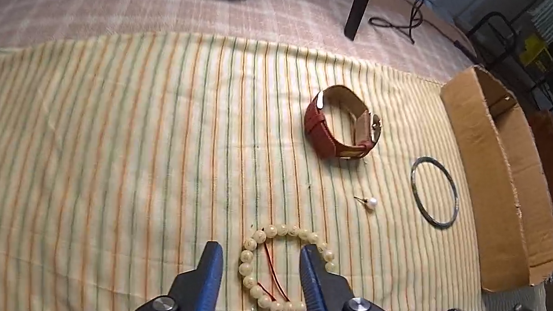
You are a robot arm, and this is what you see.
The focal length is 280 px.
The span of the brown-strapped watch at (x=367, y=125) from edge to edge is 6 centimeters.
The camera is separated from the cardboard box at (x=487, y=118) by 22 centimeters.
